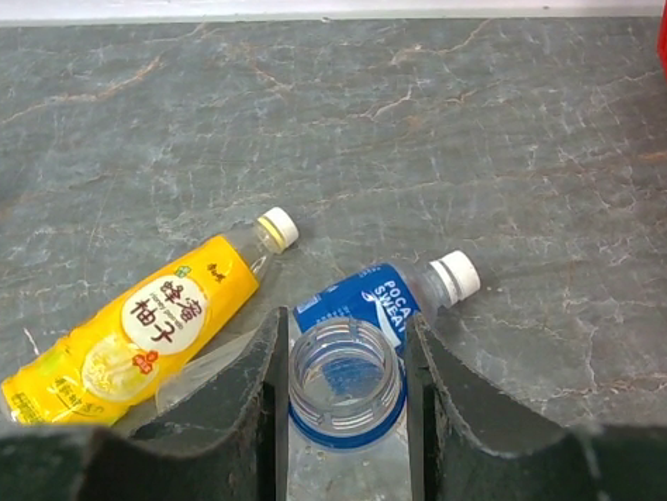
Input: Estimate depth: point x=390, y=230.
Output: 42.4 centimetres.
Input: For this photo, is point x=436, y=176 or point x=522, y=341 closer to the camera?
Output: Point x=522, y=341 is in front.
Input: Quick one: depth of point x=633, y=311?
Output: Around 35.2 centimetres.
Input: Which is further into the scene, point x=269, y=48 or point x=608, y=248?
Output: Looks like point x=269, y=48.
Input: point x=553, y=106 further than 100 centimetres from cam
Output: no
Input: What's the distance between point x=522, y=341 and point x=553, y=106?
Output: Around 21.3 centimetres, point to point.
